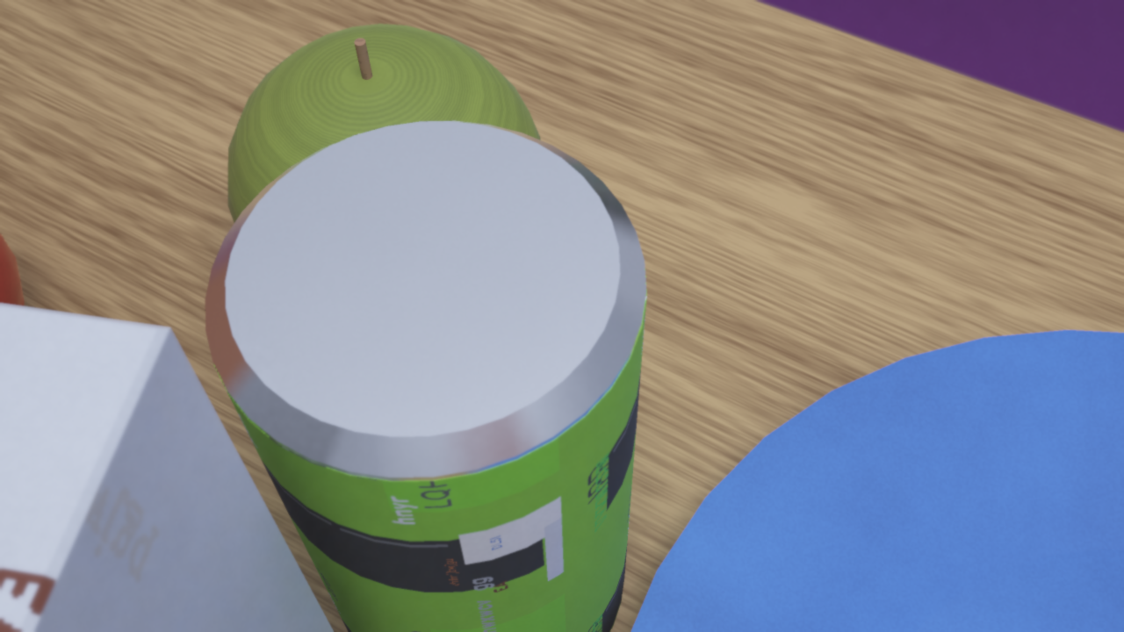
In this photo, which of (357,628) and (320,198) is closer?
(320,198)

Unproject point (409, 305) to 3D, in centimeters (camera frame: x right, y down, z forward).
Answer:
(-2.2, -0.1, 16.2)

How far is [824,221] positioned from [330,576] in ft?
0.612

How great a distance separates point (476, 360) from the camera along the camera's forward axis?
0.515 ft

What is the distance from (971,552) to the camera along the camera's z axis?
0.262 m

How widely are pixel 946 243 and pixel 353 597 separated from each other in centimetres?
20.2

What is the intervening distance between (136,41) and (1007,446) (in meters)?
0.295

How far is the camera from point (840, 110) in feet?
1.155

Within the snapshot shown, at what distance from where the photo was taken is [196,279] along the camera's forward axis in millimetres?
318

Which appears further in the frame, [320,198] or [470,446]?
[320,198]

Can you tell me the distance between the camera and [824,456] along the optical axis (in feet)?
0.871

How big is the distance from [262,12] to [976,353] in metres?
0.254

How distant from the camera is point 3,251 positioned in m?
0.280

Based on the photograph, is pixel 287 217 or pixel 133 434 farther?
pixel 287 217

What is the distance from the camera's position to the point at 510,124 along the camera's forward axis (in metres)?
0.268

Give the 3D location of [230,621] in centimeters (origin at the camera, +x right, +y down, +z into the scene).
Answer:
(-4.1, 3.8, 13.9)

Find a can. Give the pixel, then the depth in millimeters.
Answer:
(442, 375), 156 millimeters

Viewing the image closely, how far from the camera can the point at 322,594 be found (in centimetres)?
26.5
